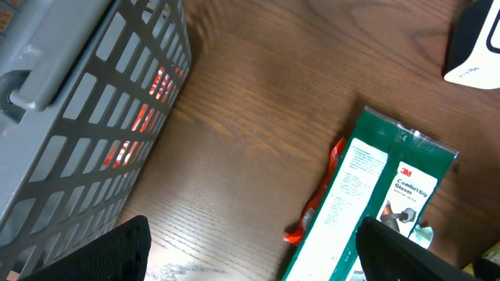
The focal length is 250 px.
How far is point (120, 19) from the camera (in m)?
0.14
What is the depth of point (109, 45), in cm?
13.7
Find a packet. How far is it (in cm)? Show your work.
Position in the image: (394, 163)
Opposite edges: (326, 193), (409, 234)
Apparent size = sqrt((409 - 326)**2 + (234 - 193)**2) = 93 px
Real size ~ 12.4 cm
Distance from the camera = focal length * real size / apparent size = 250 * 12.4 / 93 = 33.3 cm
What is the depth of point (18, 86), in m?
0.09
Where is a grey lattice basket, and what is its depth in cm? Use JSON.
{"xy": [86, 106], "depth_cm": 14.2}
